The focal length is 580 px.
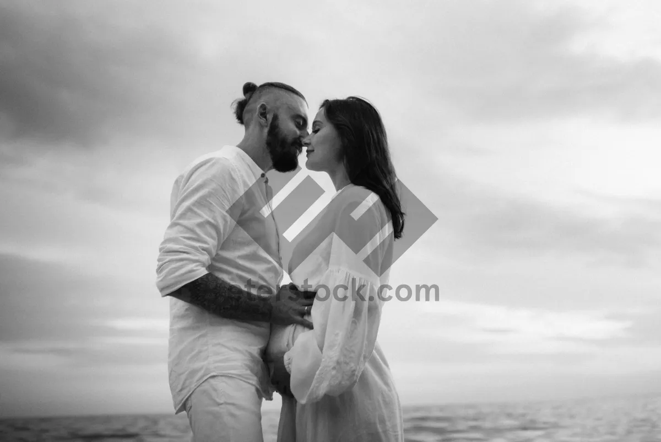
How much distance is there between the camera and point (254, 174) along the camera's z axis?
240 centimetres

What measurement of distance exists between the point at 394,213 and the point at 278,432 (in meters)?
0.91

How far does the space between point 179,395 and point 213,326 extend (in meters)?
0.27

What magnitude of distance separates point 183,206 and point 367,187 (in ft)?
2.19

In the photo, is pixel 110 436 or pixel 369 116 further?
pixel 110 436

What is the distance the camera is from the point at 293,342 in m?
2.05

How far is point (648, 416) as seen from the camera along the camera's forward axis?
408 inches

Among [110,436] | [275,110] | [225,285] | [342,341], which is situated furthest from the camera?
[110,436]

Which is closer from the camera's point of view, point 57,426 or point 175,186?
point 175,186

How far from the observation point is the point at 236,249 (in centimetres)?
224

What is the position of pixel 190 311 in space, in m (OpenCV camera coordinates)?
(-0.51, 0.33, 2.14)

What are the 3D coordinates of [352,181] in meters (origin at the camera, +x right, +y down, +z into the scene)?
(0.08, -0.14, 2.08)

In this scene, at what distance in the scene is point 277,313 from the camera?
2.09m

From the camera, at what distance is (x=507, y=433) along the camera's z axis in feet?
32.7

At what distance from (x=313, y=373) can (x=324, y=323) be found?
6.2 inches

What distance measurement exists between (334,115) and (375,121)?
0.15m

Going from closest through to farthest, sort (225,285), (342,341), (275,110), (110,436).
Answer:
(342,341)
(225,285)
(275,110)
(110,436)

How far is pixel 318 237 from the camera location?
78.8 inches

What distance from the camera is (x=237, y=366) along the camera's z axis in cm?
203

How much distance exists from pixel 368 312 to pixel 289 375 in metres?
0.42

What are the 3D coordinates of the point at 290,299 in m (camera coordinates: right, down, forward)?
(-0.14, 0.28, 2.08)

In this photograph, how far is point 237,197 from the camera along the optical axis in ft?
7.39

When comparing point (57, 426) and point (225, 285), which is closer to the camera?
point (225, 285)
